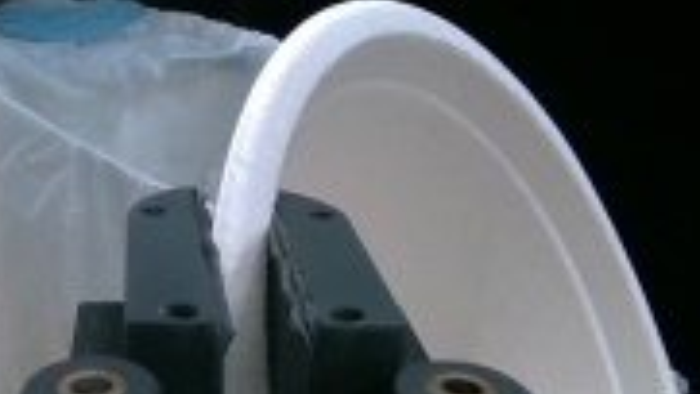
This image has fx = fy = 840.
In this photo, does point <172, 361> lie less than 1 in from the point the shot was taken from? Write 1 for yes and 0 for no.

0

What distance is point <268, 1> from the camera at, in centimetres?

146.1 cm.

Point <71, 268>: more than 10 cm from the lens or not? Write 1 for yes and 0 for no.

1

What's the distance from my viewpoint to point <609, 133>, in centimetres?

120.1 cm.

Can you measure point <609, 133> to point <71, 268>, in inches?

41.0 in.

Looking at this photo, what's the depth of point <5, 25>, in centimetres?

32.7 cm.

